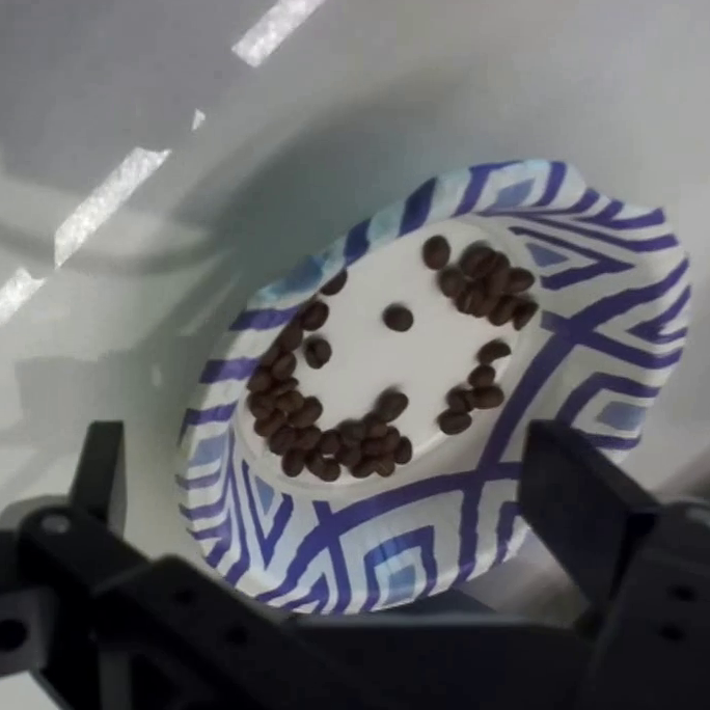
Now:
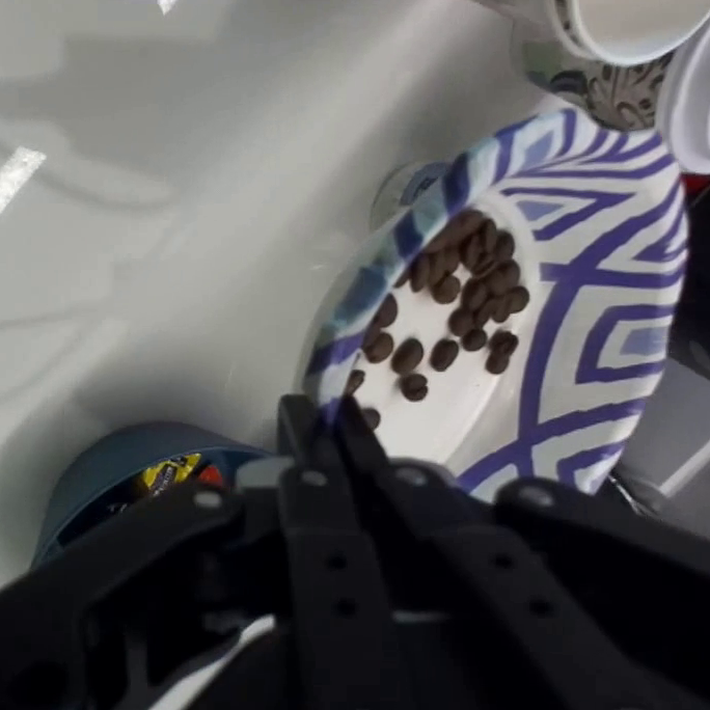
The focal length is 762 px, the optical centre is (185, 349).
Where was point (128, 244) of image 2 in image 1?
[430, 324]
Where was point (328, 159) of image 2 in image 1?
out of view
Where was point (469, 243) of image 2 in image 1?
moved
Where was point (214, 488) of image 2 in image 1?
on the gripper
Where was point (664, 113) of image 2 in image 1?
out of view
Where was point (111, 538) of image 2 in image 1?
on the gripper
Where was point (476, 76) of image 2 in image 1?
out of view
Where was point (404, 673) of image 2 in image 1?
on the gripper
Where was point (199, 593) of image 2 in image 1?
on the gripper
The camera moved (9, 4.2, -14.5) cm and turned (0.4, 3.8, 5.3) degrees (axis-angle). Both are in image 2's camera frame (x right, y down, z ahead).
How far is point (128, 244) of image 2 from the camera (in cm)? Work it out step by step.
In image 1: (430, 324)
Lens distortion: small
With the camera's turn undone = (430, 324) rotated by (-0.4, -3.8, -5.3) degrees = (372, 310)
Disparity in x = 372 - 128 = 244 px
Pixels from centre = 372 - 185 = 187 px
Depth = (focal length · move right - pixels from centre · move ahead) / disparity = (762 · 9 - 187 · (-14.5)) / 244 = (6858 - (-2711.5)) / 244 = 9569.5 / 244 = 39.2 cm
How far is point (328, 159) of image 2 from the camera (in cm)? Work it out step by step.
In image 1: out of view, so can't triangulate
Depth ≈ 41.1 cm
